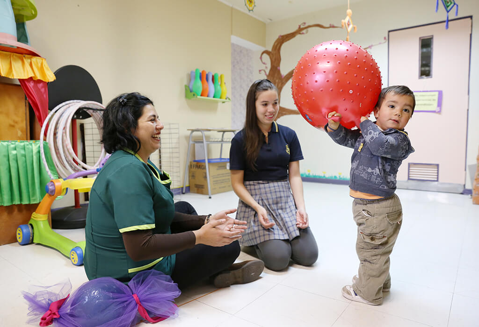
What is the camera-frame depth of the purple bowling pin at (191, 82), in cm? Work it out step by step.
Edge pixels: (193, 70), (190, 91)
Real span parallel to the image plane ~ 28.2 cm
Apparent span = sqrt((193 - 190)**2 + (91 - 70)**2) = 21 px
Focal length ~ 310 px
Depth = focal length * real span / apparent span = 310 * 28.2 / 21 = 416.3 cm
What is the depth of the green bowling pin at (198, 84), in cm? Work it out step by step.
Edge pixels: (198, 69), (196, 95)
Real span parallel to the image plane ~ 35.5 cm
Apparent span = sqrt((198 - 196)**2 + (95 - 69)**2) = 26 px
Depth = focal length * real span / apparent span = 310 * 35.5 / 26 = 423.3 cm
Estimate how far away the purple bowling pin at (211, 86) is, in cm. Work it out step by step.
Edge pixels: (210, 71), (211, 97)
Real span parallel to the image plane ~ 36.6 cm
Apparent span = sqrt((211 - 210)**2 + (97 - 71)**2) = 26 px
Depth = focal length * real span / apparent span = 310 * 36.6 / 26 = 436.4 cm
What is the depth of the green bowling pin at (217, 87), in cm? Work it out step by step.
Edge pixels: (217, 73), (217, 98)
Real span parallel to the image plane ~ 36.3 cm
Apparent span = 98 - 73 = 25 px
Depth = focal length * real span / apparent span = 310 * 36.3 / 25 = 450.1 cm
